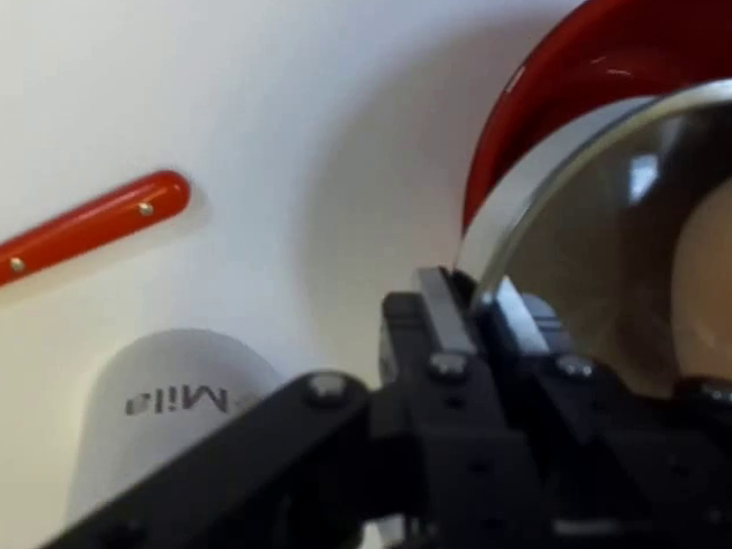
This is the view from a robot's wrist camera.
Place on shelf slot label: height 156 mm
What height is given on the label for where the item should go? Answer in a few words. 156 mm
Say whether the silver pan at (589, 261) sits closer to the lens than point (560, 400) does. Reply YES or NO. NO
Compared to point (411, 339), how much farther from the lens is point (101, 183)? 154 mm
How far do you reckon point (411, 339) is from point (560, 400)? 30 mm
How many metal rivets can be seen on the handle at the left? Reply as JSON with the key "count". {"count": 2}
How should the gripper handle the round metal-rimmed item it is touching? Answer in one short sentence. Grip it firmly by the rim and keep it level while moving it.
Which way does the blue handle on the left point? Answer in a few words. The handle is red, not blue.
Which sits in front relative to the camera, the spot at (19, 265) or point (498, 439)? Point (498, 439)
